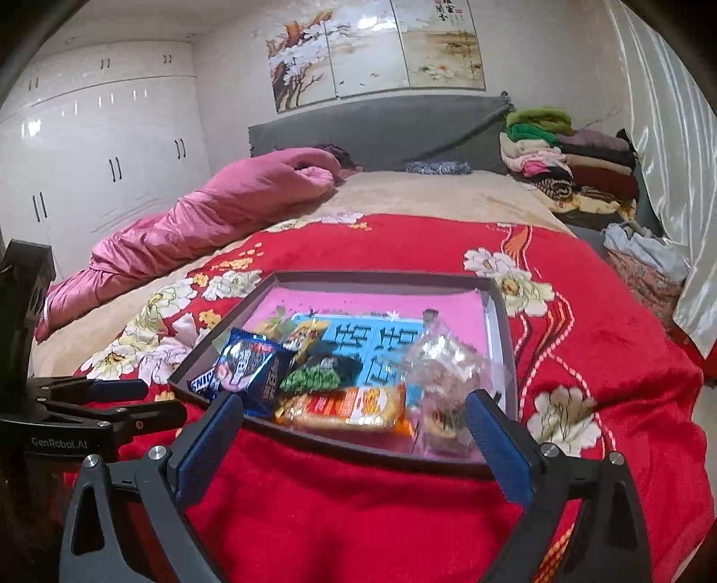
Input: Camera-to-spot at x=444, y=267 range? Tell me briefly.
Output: Close to 39.7 centimeters.
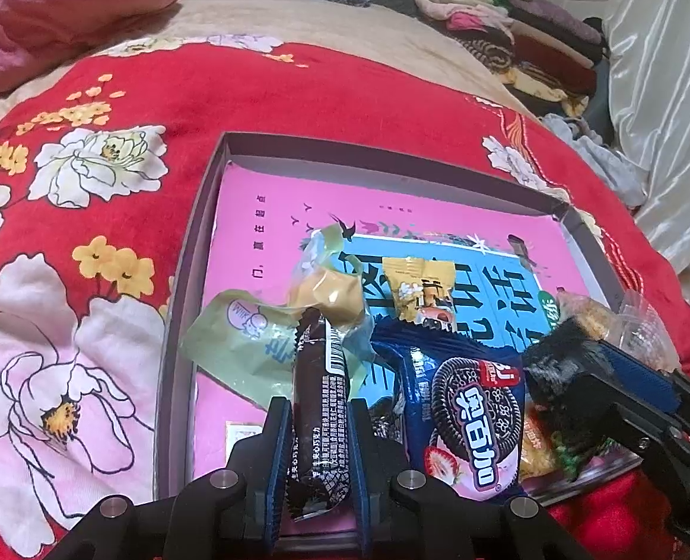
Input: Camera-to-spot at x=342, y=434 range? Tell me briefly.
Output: Close to 10.6 centimeters.
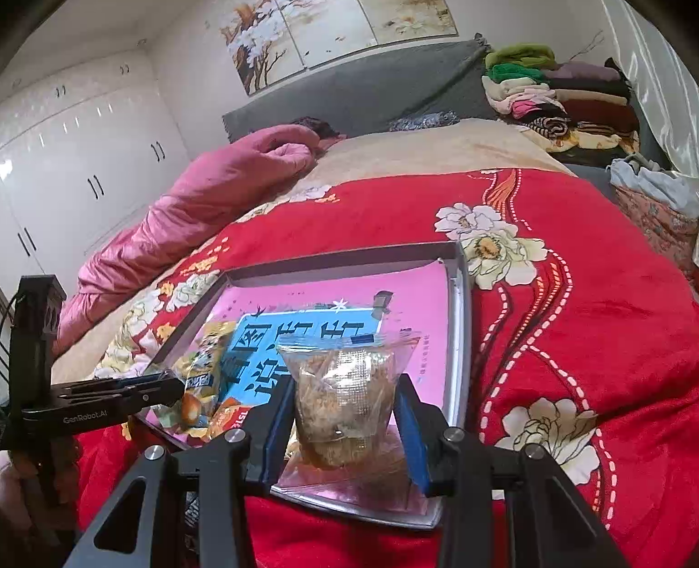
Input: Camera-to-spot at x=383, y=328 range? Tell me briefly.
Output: Close to 22.6 centimeters.
